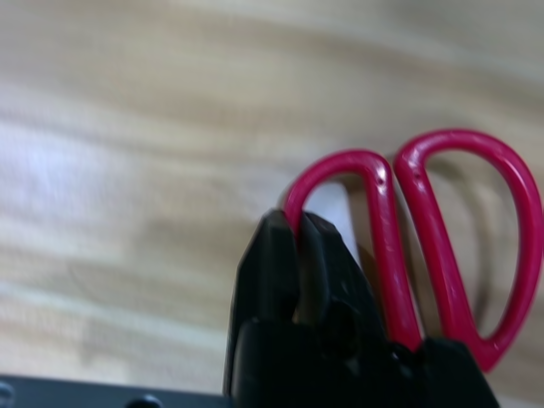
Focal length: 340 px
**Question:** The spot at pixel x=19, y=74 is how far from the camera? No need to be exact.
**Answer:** 14 cm.

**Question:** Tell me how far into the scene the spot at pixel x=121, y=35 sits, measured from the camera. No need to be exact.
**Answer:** 14 cm.

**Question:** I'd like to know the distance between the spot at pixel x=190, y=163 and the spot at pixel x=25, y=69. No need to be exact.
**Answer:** 8 cm.

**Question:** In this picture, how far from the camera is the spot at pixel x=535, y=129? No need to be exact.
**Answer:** 12 cm.

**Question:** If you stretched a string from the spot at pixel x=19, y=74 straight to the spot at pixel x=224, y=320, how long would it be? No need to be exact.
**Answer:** 13 cm.

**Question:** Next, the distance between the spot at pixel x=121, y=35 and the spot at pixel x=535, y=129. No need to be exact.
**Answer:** 17 cm.

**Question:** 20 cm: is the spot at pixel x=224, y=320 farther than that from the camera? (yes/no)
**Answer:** No.

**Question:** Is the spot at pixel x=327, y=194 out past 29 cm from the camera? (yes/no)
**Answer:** No.

